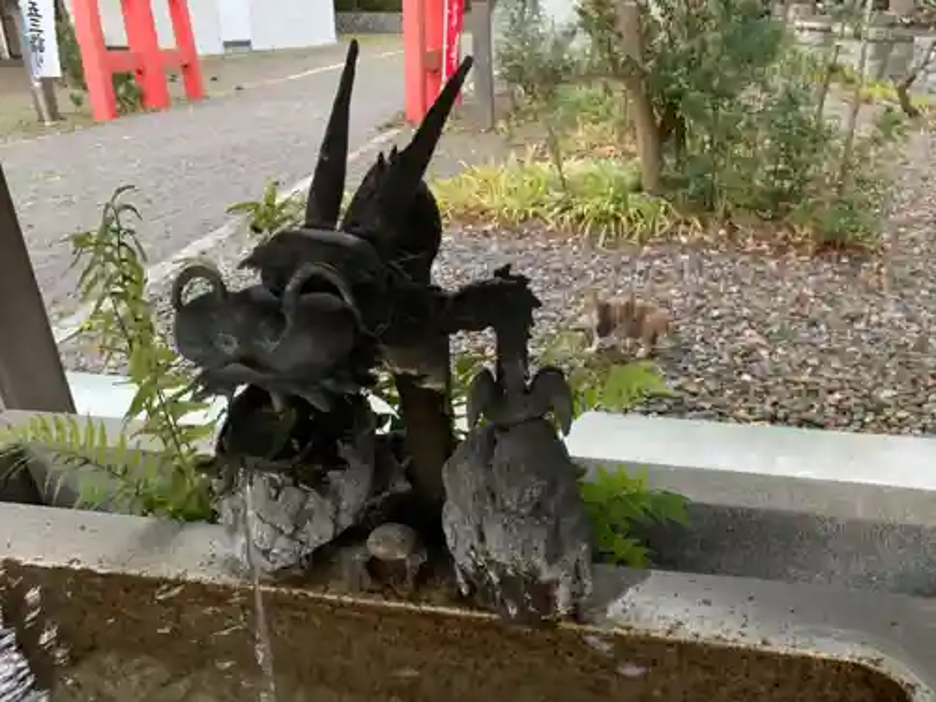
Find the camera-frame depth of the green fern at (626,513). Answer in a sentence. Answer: The range from the camera to the green fern at (626,513) is 1.57 metres.
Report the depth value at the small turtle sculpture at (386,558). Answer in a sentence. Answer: The camera's distance to the small turtle sculpture at (386,558) comes out to 1.47 metres.
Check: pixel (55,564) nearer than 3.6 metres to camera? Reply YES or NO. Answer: YES
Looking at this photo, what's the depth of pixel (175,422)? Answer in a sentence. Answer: The camera is separated from pixel (175,422) by 1.68 metres.
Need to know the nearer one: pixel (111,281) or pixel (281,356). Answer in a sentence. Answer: When pixel (111,281) and pixel (281,356) are compared by distance to the camera, the closer is pixel (281,356).
